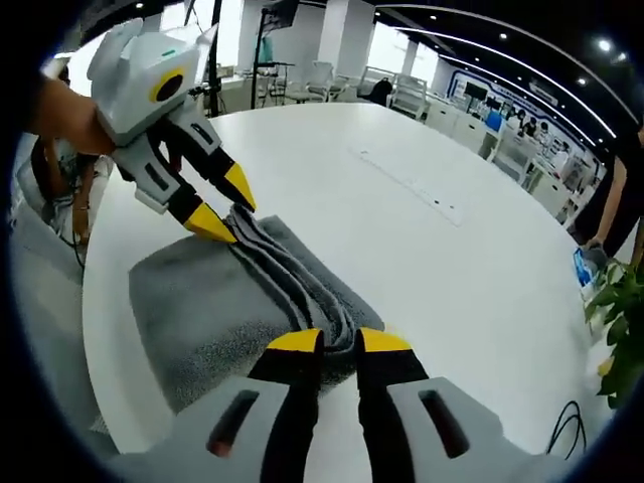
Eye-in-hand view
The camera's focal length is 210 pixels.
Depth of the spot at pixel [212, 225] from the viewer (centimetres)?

15.8 centimetres

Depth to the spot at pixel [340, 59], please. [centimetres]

302.2 centimetres

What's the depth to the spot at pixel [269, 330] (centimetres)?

13.3 centimetres

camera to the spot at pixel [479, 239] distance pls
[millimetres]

304 millimetres

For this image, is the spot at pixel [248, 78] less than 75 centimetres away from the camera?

no

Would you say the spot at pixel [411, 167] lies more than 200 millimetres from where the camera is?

yes

